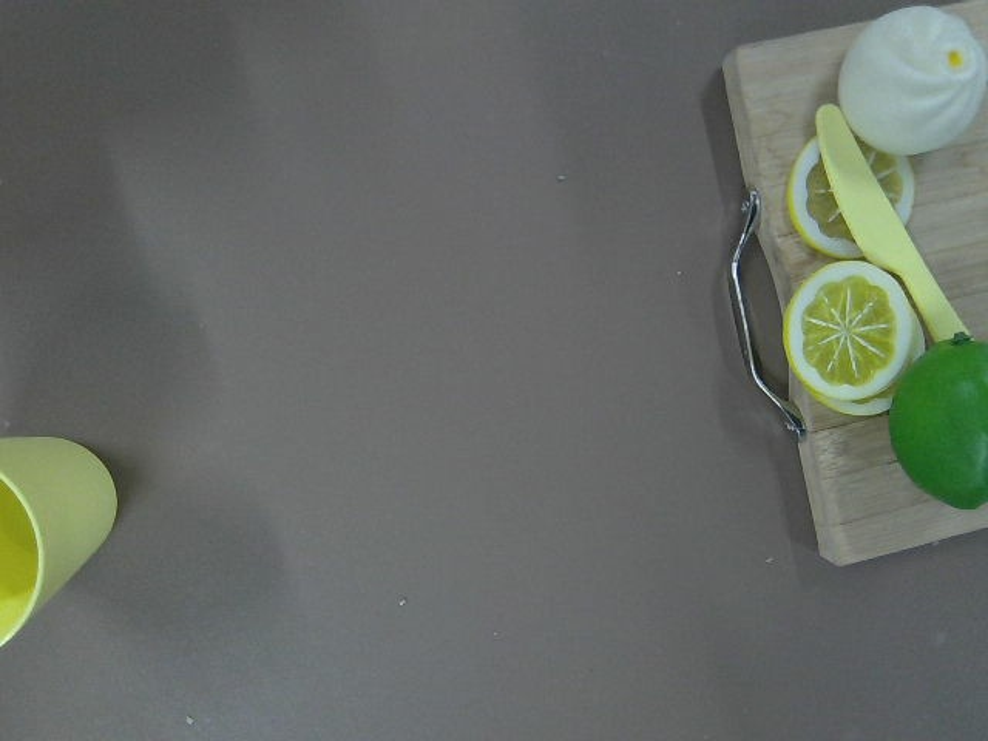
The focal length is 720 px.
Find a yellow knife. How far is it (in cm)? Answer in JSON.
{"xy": [876, 227], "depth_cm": 31.1}
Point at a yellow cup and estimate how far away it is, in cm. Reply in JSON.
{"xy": [56, 487], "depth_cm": 26.0}
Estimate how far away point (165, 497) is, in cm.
31.7
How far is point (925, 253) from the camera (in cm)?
32.3
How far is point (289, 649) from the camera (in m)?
0.325
